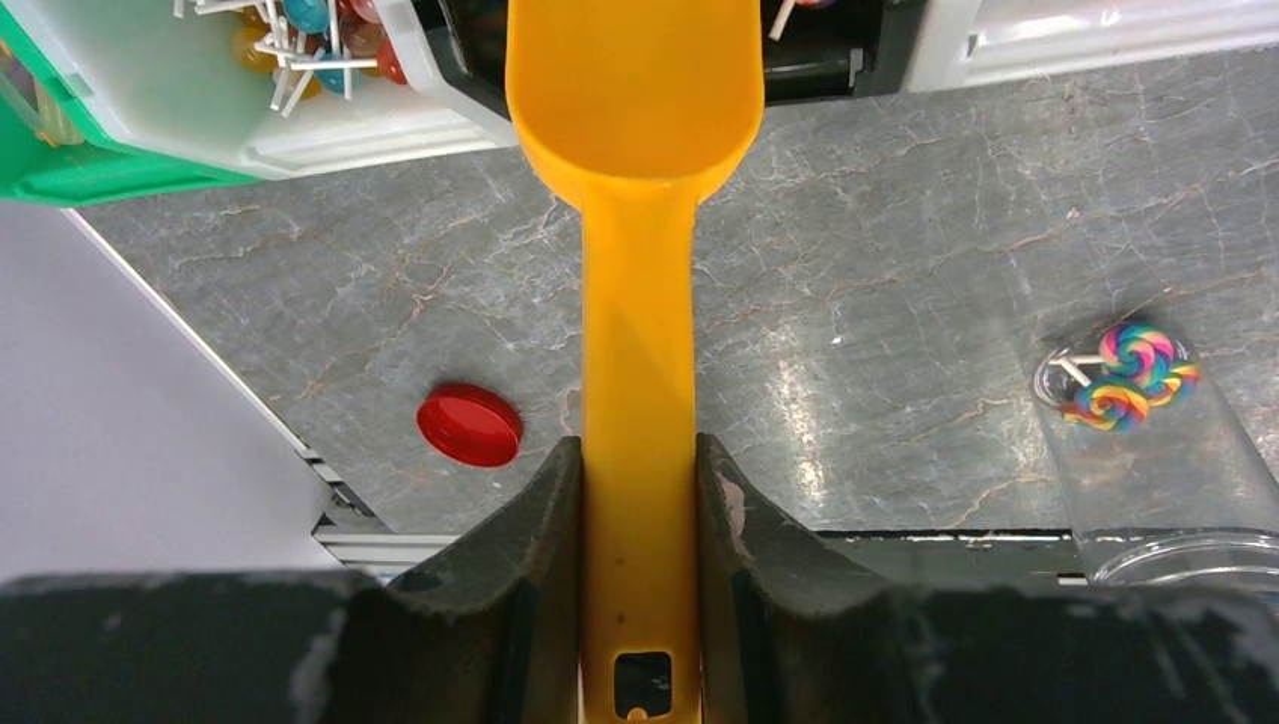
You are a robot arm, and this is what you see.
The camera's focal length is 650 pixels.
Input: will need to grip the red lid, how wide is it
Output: 63 mm
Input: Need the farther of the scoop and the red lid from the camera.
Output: The red lid
